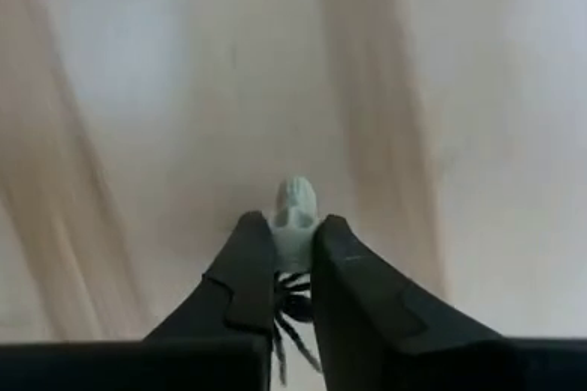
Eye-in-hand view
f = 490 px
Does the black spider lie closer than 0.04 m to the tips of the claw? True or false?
true

